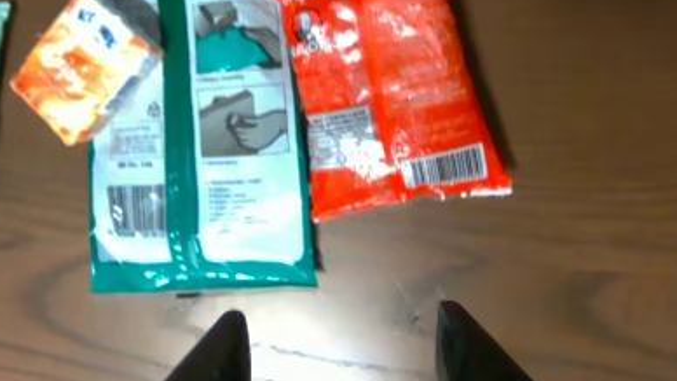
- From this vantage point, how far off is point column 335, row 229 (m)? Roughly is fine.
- 0.34m
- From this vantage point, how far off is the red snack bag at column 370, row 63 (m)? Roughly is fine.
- 0.29m
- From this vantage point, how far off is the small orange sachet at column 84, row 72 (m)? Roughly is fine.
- 0.30m
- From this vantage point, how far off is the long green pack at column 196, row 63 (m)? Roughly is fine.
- 0.31m
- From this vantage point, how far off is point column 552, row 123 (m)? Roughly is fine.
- 0.32m
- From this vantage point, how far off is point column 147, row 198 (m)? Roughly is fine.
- 0.33m
